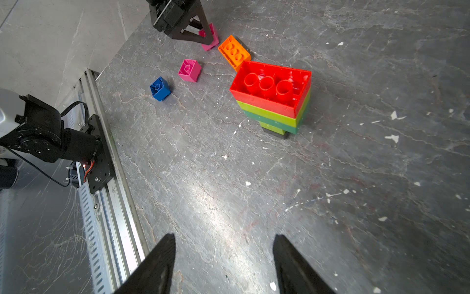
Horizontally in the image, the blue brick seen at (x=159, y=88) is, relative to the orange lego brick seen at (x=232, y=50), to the left.
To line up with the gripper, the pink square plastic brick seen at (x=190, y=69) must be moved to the right in this image.
